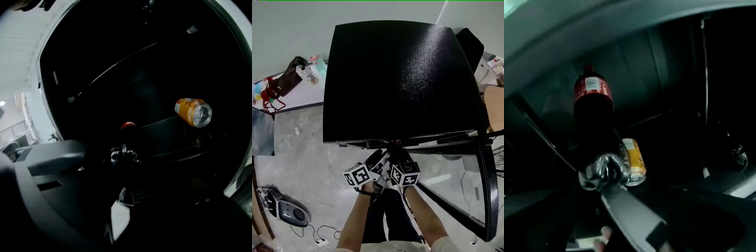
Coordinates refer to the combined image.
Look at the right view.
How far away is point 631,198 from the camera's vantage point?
10.9 cm

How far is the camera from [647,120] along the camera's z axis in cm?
41.4

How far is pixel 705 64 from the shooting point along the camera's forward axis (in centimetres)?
17.0

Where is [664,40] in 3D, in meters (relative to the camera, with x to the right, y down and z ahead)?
(0.088, -0.213, 0.304)

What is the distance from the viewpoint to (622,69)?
0.320m

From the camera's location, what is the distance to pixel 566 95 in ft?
1.032

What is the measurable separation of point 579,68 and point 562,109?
0.380 feet

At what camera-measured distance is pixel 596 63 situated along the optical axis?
0.298 meters

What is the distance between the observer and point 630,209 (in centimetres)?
10.2

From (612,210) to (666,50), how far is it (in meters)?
0.354

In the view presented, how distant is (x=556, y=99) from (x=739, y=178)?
1.529 feet

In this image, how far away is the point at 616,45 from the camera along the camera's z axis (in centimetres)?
28.9

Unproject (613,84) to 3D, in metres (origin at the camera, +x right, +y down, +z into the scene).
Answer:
(-0.042, -0.105, 0.335)

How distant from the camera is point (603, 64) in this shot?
30.2 cm

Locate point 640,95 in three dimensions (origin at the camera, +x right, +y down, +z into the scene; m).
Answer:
(0.029, -0.083, 0.368)
